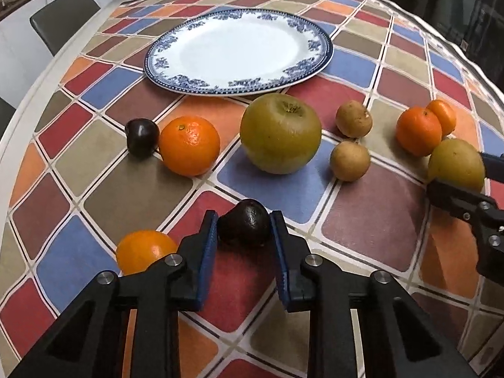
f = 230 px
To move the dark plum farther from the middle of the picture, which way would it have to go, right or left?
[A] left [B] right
A
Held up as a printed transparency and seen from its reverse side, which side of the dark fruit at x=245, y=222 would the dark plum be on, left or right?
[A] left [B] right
B
